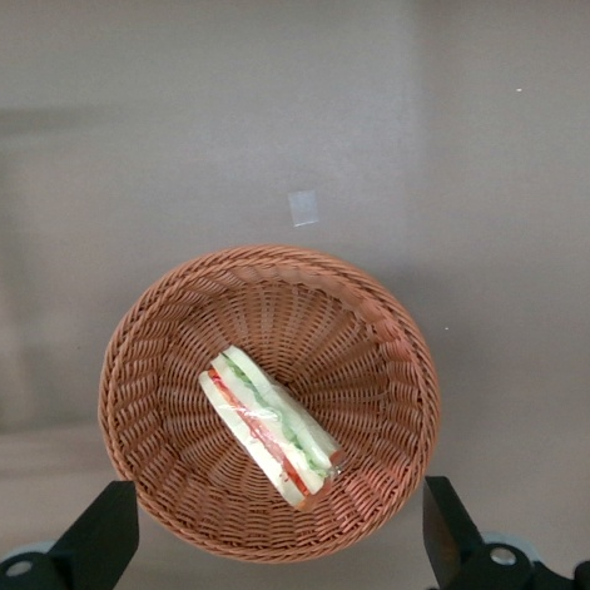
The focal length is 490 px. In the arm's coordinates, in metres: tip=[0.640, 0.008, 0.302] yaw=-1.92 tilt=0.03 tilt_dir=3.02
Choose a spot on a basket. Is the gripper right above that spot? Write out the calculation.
Basket: pixel (322, 326)
Where the gripper would land: (296, 304)
Offset right in the image ≈ 0.025 m
Offset up in the image ≈ -0.021 m
Image right, in the arm's axes = (cos(yaw), sin(yaw)) = (cos(-1.92), sin(-1.92)) = (-0.342, -0.940)
Image up, in the arm's axes = (-sin(yaw), cos(yaw)) = (0.940, -0.342)
Move = offset right × image right + offset up × image up = 0.025 × (-0.342, -0.940) + (-0.021) × (0.940, -0.342) = (-0.028, -0.016) m
Target = tip + move = (0.640, 0.008) + (-0.028, -0.016) = (0.612, -0.008) m
Length of the move = √((-0.028)² + (-0.016)²) = 0.032 m
Lined up (within 0.02 m)? 0.032 ≥ 0.02, so no
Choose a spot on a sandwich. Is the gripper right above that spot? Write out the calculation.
Sandwich: pixel (297, 454)
Where the gripper would land: (296, 304)
Offset right in the image ≈ 0.001 m
Offset up in the image ≈ -0.097 m
Image right, in the arm's axes = (cos(yaw), sin(yaw)) = (cos(-1.92), sin(-1.92)) = (-0.342, -0.940)
Image up, in the arm's axes = (-sin(yaw), cos(yaw)) = (0.940, -0.342)
Move = offset right × image right + offset up × image up = 0.001 × (-0.342, -0.940) + (-0.097) × (0.940, -0.342) = (-0.092, 0.032) m
Target = tip + move = (0.640, 0.008) + (-0.092, 0.032) = (0.548, 0.040) m
Length of the move = √((-0.092)² + 0.032²) = 0.097 m
Lined up (within 0.02 m)? 0.097 ≥ 0.02, so no
